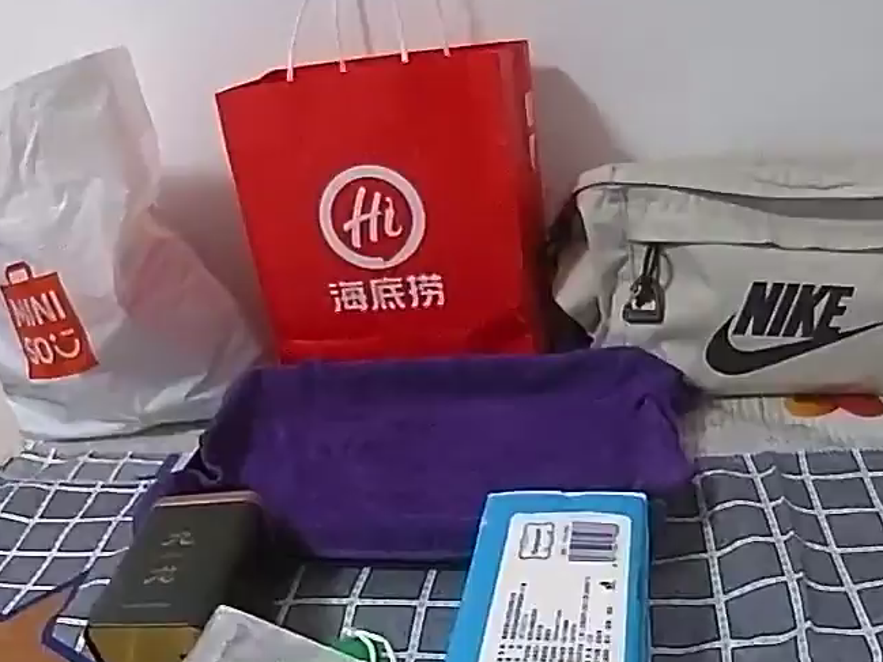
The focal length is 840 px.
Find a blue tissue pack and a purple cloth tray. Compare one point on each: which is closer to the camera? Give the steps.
Blue tissue pack: pixel (548, 653), depth: about 36.4 cm
Purple cloth tray: pixel (374, 462), depth: about 61.2 cm
Comparison: 36.4 < 61.2
Answer: blue tissue pack
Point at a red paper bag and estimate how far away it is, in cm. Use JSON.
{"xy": [382, 174], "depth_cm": 60.7}
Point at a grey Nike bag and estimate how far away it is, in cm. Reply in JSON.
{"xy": [753, 272], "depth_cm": 60.1}
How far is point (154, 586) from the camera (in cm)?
41.8
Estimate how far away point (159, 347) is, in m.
0.64
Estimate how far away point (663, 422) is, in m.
0.57
